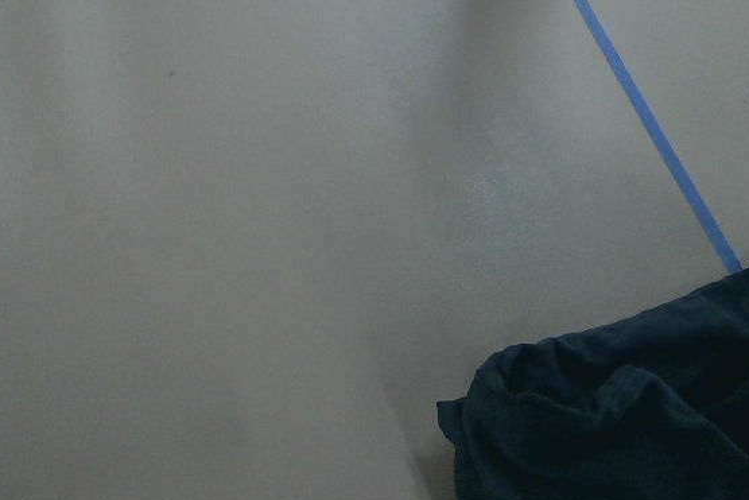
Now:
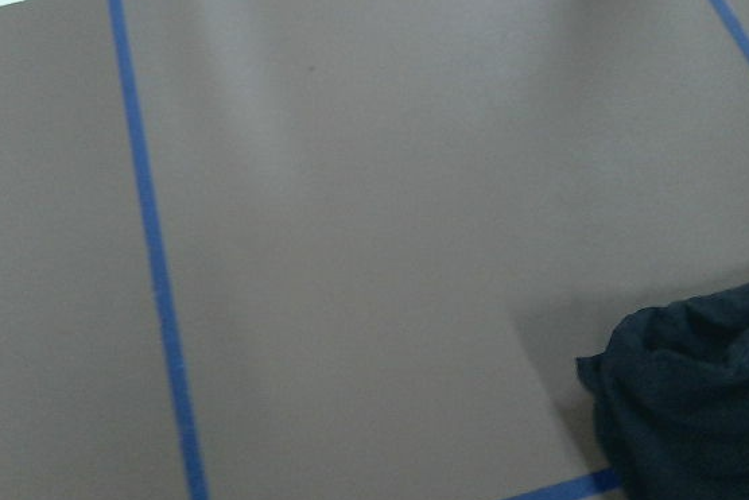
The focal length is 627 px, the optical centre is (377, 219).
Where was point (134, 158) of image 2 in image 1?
out of view
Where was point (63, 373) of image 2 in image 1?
out of view
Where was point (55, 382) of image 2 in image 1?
out of view
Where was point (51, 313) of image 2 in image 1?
out of view
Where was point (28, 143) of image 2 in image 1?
out of view
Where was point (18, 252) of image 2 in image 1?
out of view
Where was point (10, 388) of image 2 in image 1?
out of view
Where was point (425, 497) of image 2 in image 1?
out of view
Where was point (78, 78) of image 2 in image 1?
out of view
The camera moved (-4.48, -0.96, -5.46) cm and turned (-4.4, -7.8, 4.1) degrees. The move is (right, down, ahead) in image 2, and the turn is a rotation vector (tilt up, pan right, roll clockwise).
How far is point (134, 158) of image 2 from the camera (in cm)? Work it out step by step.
In image 1: out of view, so can't triangulate
Estimated depth: about 44.3 cm
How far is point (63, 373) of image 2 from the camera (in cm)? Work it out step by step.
In image 1: out of view, so can't triangulate
Estimated depth: about 39.2 cm
